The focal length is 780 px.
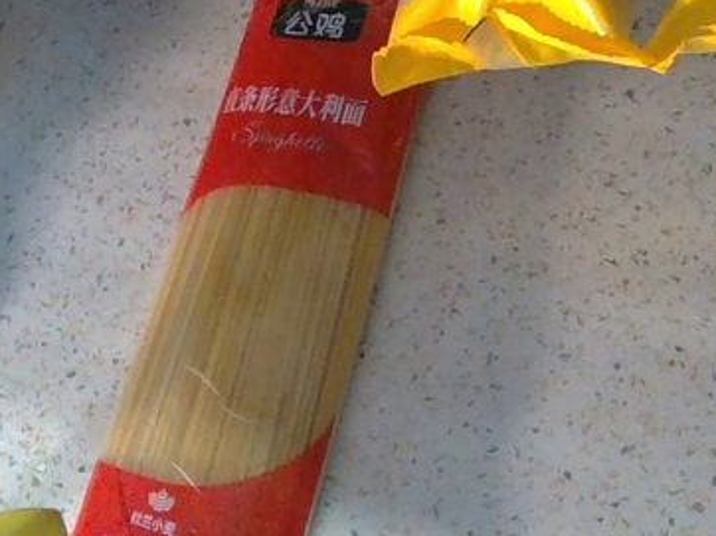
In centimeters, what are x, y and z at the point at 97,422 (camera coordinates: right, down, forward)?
(-10.3, 6.1, 31.3)

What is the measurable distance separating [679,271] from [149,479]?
19.6 cm

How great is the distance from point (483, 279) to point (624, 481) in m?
0.085

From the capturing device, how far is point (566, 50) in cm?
20.7

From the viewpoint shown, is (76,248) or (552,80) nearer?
(552,80)

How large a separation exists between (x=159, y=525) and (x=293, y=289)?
0.295 ft

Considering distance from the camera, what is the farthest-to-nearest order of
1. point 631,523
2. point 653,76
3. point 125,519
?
point 653,76, point 125,519, point 631,523

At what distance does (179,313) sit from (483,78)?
15.1cm

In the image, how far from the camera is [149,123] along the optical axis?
35.6 cm

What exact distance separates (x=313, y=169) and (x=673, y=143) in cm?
13.3

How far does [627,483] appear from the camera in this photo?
0.812 ft

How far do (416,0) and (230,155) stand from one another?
10.6 cm

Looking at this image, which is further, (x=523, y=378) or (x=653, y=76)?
(x=653, y=76)

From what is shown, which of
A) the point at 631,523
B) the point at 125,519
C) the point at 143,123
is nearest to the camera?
the point at 631,523

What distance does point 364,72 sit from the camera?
11.64 inches

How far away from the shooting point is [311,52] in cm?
30.4

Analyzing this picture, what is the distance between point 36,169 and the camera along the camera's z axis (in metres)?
0.366

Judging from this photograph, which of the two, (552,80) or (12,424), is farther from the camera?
(12,424)

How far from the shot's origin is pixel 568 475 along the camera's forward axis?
0.834 ft

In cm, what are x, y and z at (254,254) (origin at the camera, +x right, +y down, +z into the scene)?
(-3.7, -0.5, 28.5)

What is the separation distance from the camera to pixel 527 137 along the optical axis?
0.977 feet

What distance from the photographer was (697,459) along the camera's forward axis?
0.244m

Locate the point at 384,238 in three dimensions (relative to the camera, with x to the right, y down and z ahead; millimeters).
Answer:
(10, -11, 289)
